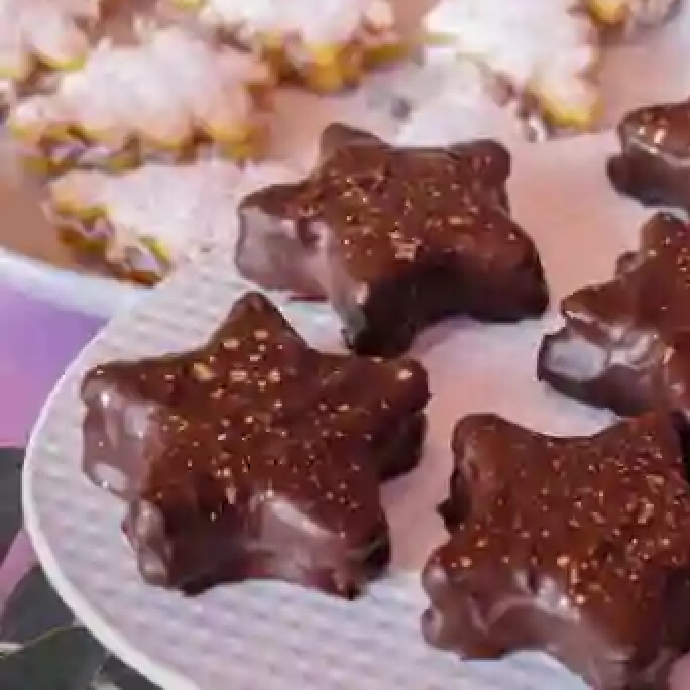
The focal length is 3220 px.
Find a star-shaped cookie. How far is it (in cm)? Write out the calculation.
Pixel: (255, 456)
Endpoints: (85, 448), (416, 461)
Apparent size = sqrt((416 - 85)^2 + (461 - 448)^2) = 331 px
Physical size ≈ 5.2 cm
Depth = focal length * physical size / apparent size = 3220 * 5.2 / 331 = 50.6 cm
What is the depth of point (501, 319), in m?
0.55
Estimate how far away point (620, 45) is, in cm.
68.4
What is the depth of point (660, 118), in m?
0.58
